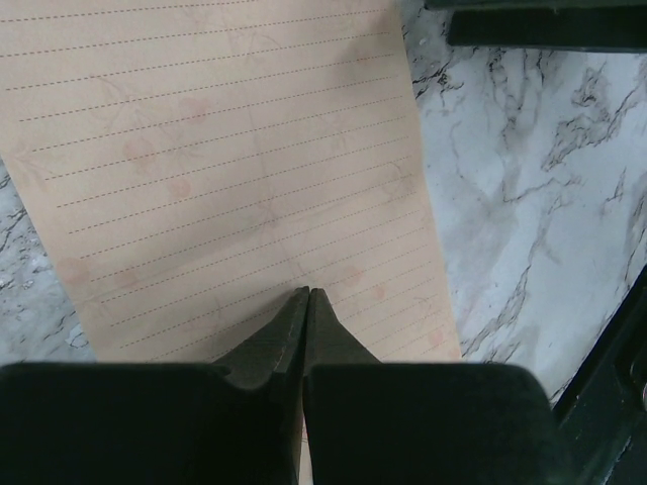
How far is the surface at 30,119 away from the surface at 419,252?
roughly 14.6 centimeters
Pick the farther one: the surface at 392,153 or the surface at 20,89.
the surface at 392,153
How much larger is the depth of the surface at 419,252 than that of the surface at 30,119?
roughly 6.3 centimeters
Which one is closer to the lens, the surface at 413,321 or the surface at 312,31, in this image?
the surface at 312,31
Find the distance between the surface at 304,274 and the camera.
roughly 15.3 centimeters
